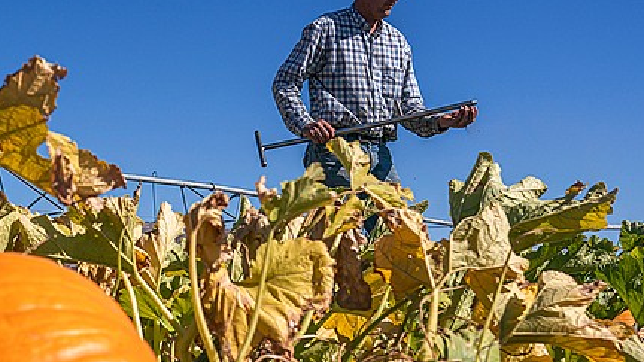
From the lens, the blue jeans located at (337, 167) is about 4.837 m away.
